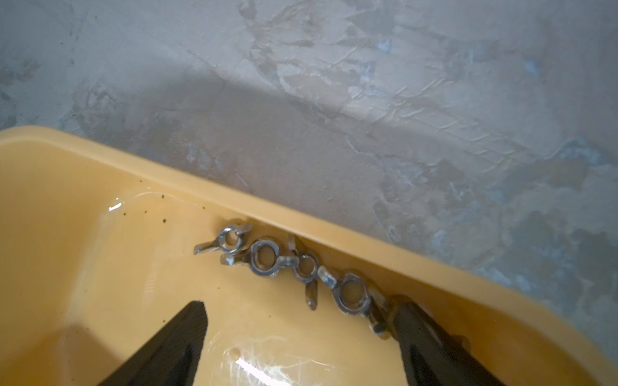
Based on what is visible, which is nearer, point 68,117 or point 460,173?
point 460,173

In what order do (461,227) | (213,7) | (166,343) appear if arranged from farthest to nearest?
(213,7) → (461,227) → (166,343)

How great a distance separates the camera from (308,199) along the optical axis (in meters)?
0.135

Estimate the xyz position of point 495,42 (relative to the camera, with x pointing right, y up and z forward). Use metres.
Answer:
(0.105, 0.080, 0.131)

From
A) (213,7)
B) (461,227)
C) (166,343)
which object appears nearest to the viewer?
(166,343)

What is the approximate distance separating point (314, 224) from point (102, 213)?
0.160 metres

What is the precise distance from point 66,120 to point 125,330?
15.5cm

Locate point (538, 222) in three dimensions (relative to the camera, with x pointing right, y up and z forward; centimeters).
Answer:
(11.6, -1.4, 12.0)

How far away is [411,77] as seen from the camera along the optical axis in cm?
13.6

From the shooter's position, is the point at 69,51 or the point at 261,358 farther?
the point at 69,51

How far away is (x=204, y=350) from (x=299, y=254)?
3.14 inches

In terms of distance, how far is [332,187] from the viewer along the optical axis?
0.134 m

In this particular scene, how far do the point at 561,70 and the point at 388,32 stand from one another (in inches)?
3.66

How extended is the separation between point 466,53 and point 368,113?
64 mm

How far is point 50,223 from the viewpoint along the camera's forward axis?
0.121 m

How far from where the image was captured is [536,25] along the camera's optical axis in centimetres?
12.9

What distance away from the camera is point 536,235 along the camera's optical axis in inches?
4.73

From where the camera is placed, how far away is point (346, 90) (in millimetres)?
140

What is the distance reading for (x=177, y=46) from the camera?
16.0 centimetres

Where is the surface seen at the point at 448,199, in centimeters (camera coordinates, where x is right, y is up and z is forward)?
(7.5, -0.3, 12.6)

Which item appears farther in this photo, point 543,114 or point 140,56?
point 140,56

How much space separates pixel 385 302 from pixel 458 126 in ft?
0.320

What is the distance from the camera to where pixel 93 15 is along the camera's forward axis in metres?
0.174
